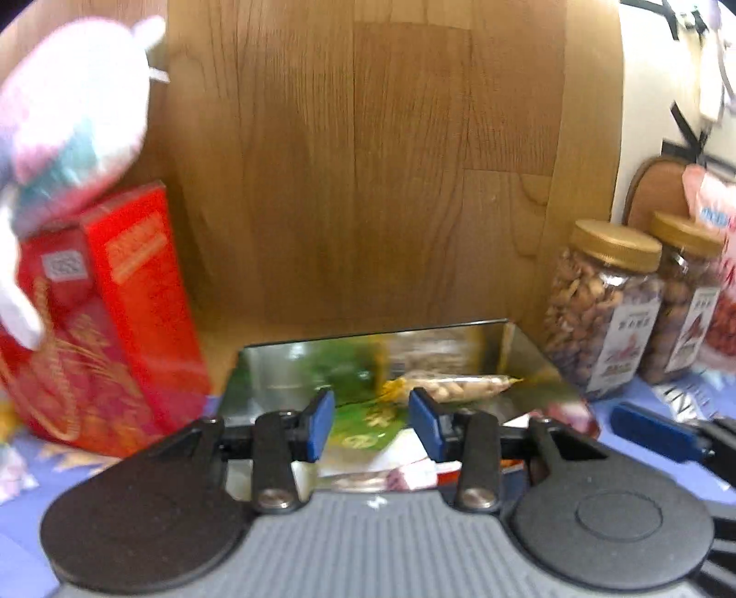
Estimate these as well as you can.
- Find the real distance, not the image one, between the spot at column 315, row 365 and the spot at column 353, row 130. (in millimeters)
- Around 181 millimetres, point to point.
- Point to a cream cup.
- I don't see the cream cup anywhere in the frame.
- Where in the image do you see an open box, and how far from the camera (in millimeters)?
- column 528, row 363, 228 millimetres
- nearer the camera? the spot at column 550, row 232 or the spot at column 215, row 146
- The spot at column 215, row 146 is closer.
